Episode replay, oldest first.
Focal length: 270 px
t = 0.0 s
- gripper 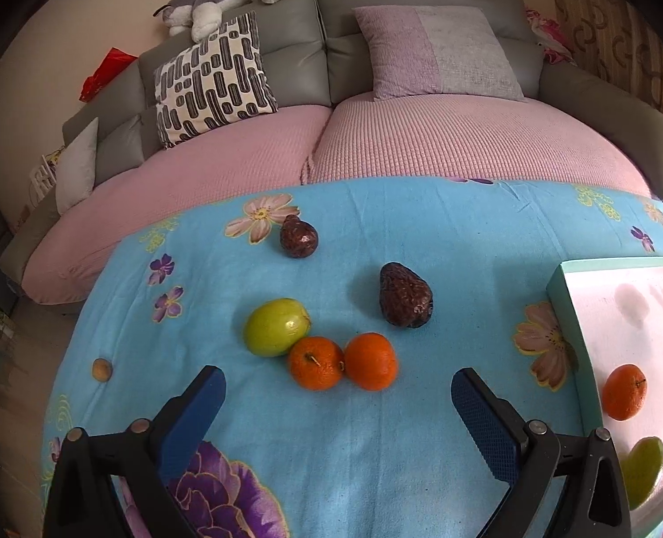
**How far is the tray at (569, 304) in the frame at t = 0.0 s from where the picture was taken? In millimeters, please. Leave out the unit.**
134

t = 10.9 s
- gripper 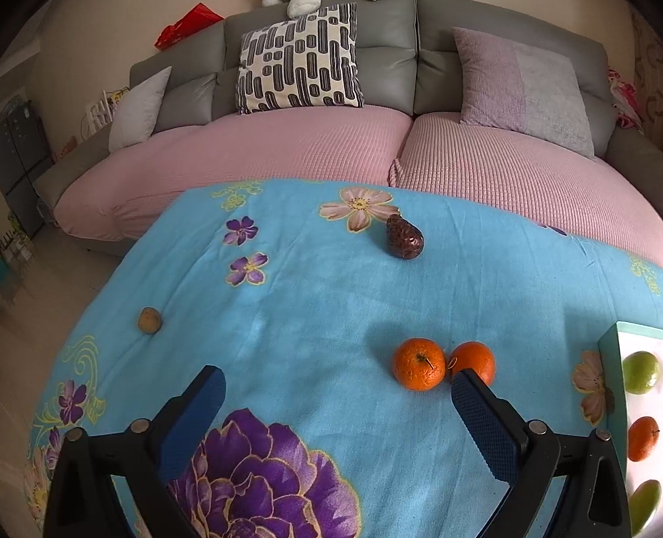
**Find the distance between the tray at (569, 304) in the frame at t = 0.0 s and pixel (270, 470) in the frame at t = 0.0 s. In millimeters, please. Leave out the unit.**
229

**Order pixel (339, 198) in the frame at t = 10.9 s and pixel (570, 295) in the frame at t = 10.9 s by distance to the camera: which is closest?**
pixel (570, 295) in the frame at t = 10.9 s

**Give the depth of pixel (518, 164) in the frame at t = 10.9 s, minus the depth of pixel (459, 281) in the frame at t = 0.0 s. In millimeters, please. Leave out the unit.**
178

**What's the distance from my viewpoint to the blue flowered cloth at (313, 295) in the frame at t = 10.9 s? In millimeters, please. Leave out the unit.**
227

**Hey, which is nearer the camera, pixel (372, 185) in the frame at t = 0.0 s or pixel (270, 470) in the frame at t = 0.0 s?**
pixel (270, 470) in the frame at t = 0.0 s

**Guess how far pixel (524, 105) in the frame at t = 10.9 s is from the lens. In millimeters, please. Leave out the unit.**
453

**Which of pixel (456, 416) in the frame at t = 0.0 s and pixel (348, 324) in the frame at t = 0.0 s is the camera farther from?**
pixel (348, 324) in the frame at t = 0.0 s

